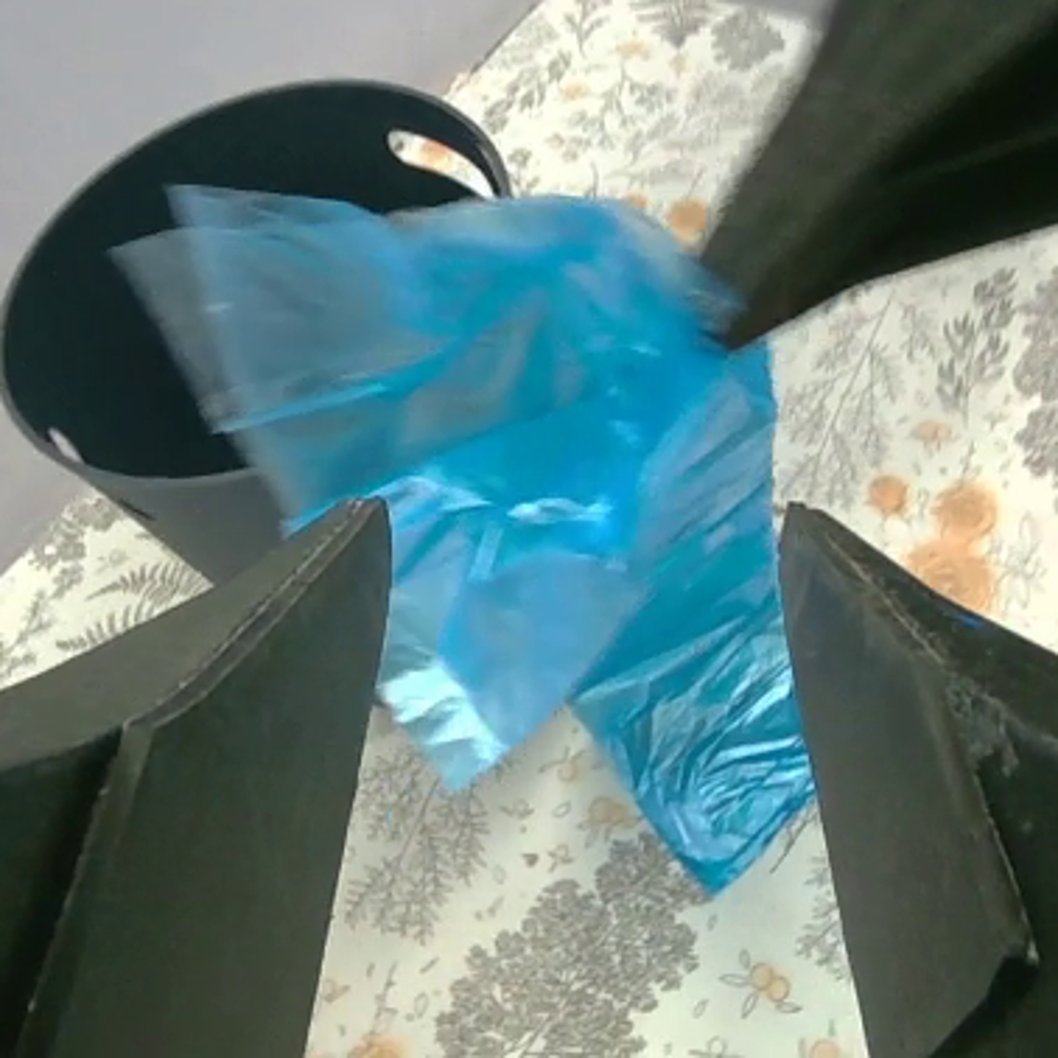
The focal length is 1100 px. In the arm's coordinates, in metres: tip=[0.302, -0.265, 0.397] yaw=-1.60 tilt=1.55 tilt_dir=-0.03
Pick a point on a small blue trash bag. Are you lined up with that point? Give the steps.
Small blue trash bag: pixel (508, 370)
Spot straight below the gripper: (742, 1013)
Error right in the picture ≈ -0.013 m
Error up in the picture ≈ 0.033 m
Picture right, in the arm's axes = (cos(yaw), sin(yaw)) = (cos(-1.60), sin(-1.60)) = (-0.029, -1.000)
Picture up, in the arm's axes = (-sin(yaw), cos(yaw)) = (1.000, -0.029)
Move = error right * picture right + error up * picture up = -0.013 * (-0.029, -1.000) + 0.033 * (1.000, -0.029) = (0.033, 0.012) m
Target = tip + move = (0.302, -0.265) + (0.033, 0.012) = (0.335, -0.253) m
Distance to move = sqrt(0.033^2 + 0.012^2) = 0.035 m
Lined up (within 0.02 m)? 0.035 >= 0.02, so no
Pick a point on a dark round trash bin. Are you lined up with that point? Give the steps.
Dark round trash bin: pixel (96, 393)
Spot straight below the gripper: (742, 1013)
Error right in the picture ≈ -0.228 m
Error up in the picture ≈ 0.191 m
Picture right, in the arm's axes = (cos(yaw), sin(yaw)) = (cos(-1.60), sin(-1.60)) = (-0.029, -1.000)
Picture up, in the arm's axes = (-sin(yaw), cos(yaw)) = (1.000, -0.029)
Move = error right * picture right + error up * picture up = -0.228 * (-0.029, -1.000) + 0.191 * (1.000, -0.029) = (0.198, 0.222) m
Target = tip + move = (0.302, -0.265) + (0.198, 0.222) = (0.500, -0.043) m
Distance to move = sqrt(0.198^2 + 0.222^2) = 0.297 m
Lined up (within 0.02 m)? 0.297 >= 0.02, so no
